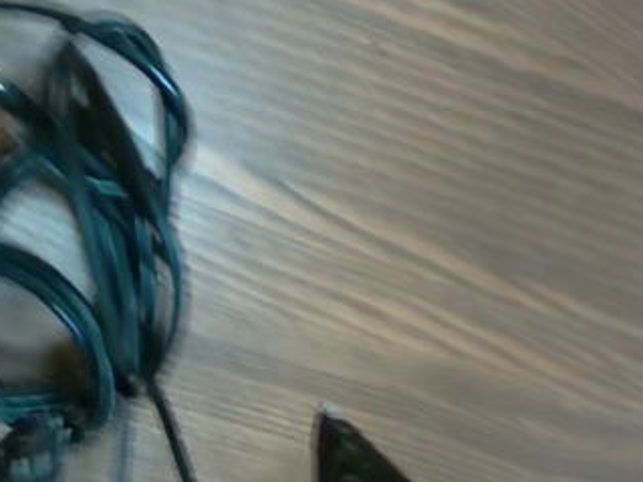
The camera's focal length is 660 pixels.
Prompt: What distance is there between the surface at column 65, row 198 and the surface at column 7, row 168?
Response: My estimate is 0.024 meters.

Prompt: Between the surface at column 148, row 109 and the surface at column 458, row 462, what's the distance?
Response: About 0.224 meters, straight-line.

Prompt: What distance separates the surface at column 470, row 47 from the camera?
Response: It's roughly 0.331 meters from the lens.

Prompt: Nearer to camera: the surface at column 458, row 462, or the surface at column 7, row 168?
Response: The surface at column 7, row 168 is closer.

